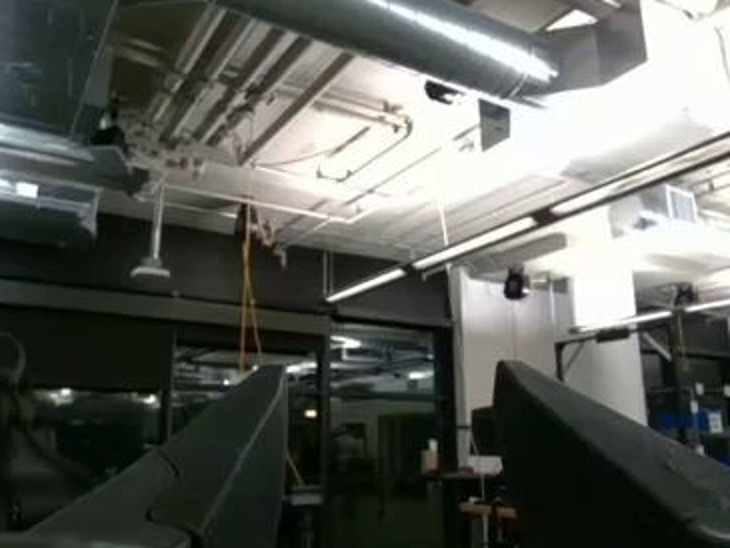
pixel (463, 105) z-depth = 344.3 centimetres
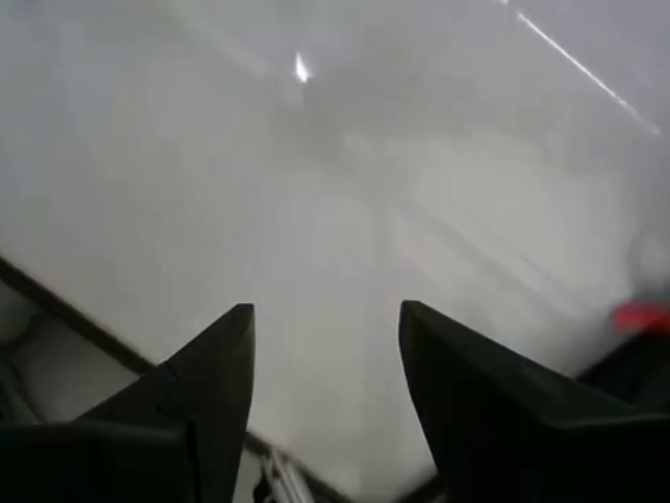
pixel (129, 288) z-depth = 33.7 centimetres
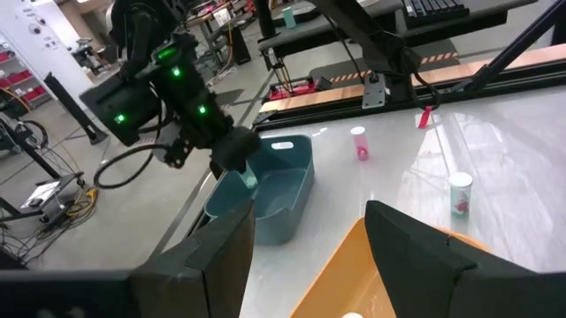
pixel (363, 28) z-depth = 49.5 centimetres
